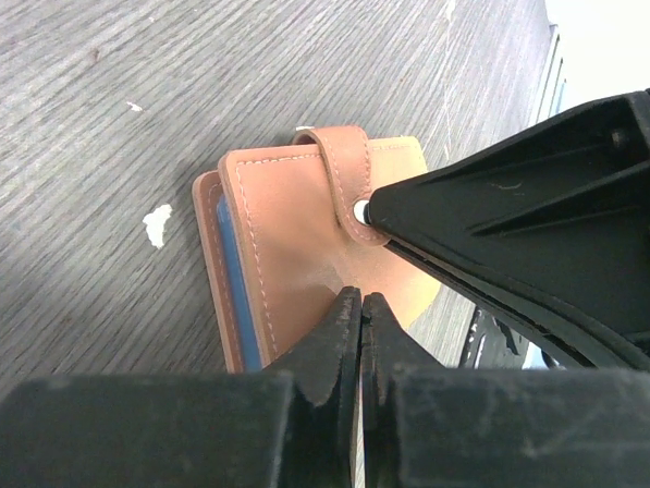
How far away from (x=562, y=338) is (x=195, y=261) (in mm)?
93

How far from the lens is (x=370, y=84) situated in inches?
7.63

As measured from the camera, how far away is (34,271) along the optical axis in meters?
0.094

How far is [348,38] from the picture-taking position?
18.1cm

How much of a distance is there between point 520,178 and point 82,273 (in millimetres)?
112

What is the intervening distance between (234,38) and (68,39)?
4.7cm

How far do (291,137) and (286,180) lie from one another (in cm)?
2.9

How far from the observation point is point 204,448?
0.104ft

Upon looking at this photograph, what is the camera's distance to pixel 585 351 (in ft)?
0.334

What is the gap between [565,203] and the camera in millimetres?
115

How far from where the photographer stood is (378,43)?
200 millimetres

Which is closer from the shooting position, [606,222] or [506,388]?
[506,388]

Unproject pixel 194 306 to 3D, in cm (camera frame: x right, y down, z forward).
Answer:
(-3.3, 1.6, 12.3)

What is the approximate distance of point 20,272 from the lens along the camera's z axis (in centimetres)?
9.2

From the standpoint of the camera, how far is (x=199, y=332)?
12.4 centimetres

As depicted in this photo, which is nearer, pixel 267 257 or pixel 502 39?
pixel 267 257

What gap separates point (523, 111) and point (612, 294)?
0.342 metres

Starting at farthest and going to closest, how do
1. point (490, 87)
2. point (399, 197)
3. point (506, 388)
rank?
point (490, 87) → point (399, 197) → point (506, 388)

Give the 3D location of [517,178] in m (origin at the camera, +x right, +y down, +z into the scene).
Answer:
(0.055, -0.019, 0.130)

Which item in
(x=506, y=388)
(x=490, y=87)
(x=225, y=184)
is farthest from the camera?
(x=490, y=87)

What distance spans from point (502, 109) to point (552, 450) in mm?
360

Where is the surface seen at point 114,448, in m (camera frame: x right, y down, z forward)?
(-0.014, 0.013, 0.032)
